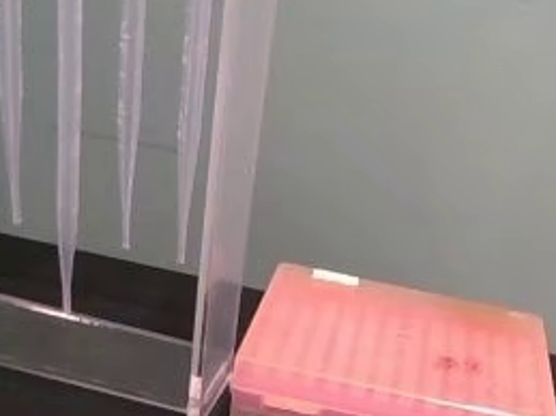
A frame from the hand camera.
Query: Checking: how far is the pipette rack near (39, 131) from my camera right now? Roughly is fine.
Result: The pipette rack near (39, 131) sits about 0.78 meters away.
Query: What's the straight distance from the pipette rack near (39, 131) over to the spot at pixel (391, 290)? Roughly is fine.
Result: Around 0.51 meters, point to point.
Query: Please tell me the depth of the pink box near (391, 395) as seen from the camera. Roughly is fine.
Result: The pink box near (391, 395) sits about 0.29 meters away.
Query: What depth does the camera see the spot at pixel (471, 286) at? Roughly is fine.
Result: It's about 0.76 meters away.
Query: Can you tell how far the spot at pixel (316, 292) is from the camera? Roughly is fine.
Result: The spot at pixel (316, 292) sits about 0.34 meters away.
